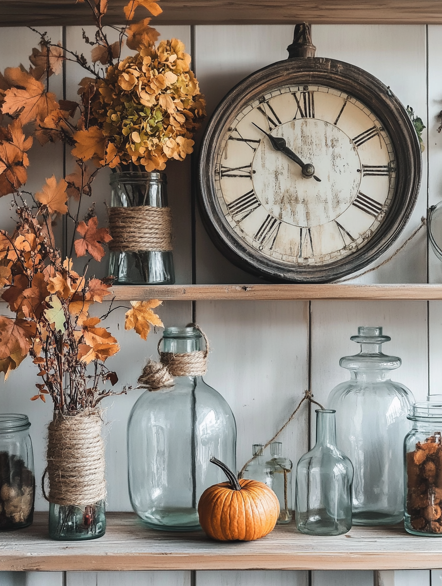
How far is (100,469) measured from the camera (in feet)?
3.02

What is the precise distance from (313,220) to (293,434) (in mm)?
398

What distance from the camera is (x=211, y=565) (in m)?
0.86

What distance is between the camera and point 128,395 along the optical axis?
1.10 metres

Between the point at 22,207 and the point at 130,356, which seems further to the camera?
the point at 130,356

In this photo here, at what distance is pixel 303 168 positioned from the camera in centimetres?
101

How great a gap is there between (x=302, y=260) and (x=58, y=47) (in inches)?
23.2

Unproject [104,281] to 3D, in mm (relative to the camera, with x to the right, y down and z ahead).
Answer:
(-178, -17, 891)

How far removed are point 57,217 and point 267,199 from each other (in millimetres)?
388

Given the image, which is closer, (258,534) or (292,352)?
(258,534)

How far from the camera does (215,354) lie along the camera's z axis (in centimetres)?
110

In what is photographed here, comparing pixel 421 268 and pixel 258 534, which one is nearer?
pixel 258 534

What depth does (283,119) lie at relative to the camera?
3.35 feet

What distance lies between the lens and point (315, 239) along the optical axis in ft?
3.35

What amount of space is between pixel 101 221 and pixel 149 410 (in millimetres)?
357

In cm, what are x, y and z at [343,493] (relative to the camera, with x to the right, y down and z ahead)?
(20, 32, 95)

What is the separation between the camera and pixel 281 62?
99cm

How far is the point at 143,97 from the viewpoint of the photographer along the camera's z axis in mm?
900

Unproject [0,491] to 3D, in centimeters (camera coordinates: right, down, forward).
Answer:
(-36, 32, 96)

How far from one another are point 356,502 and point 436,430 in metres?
0.19

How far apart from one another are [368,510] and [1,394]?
0.69 meters
